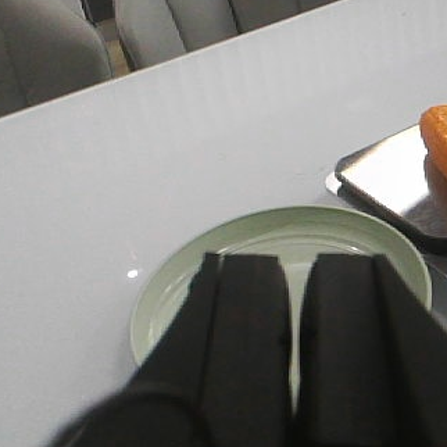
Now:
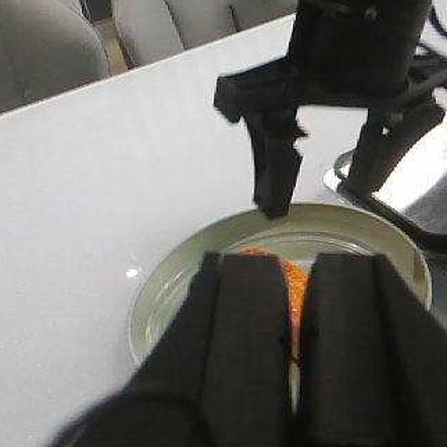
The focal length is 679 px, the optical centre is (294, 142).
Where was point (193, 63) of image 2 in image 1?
[195, 65]
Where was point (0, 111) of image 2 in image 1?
[2, 112]
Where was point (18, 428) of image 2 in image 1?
[20, 429]
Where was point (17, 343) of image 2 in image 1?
[19, 345]
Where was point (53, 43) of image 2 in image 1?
[55, 45]
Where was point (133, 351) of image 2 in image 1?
[135, 354]
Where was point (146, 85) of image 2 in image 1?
[147, 87]
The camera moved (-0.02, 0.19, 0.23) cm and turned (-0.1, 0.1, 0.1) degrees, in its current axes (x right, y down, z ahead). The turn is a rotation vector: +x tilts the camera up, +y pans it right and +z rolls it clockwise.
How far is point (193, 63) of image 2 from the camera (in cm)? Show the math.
In image 1: (195, 65)
Lens distortion: small
With the camera's turn undone = (195, 65) rotated by (0.1, -0.1, -0.1) degrees = (194, 64)
Parallax in x = 194 - 193 = 1 px, too small to triangulate
Depth ~ 90.5 cm
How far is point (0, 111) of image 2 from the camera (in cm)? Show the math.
In image 1: (2, 112)
Lens distortion: small
With the camera's turn undone = (2, 112) rotated by (0.1, -0.1, -0.1) degrees = (1, 111)
Parallax in x = 1 - 0 = 1 px, too small to triangulate
Depth ~ 109.6 cm
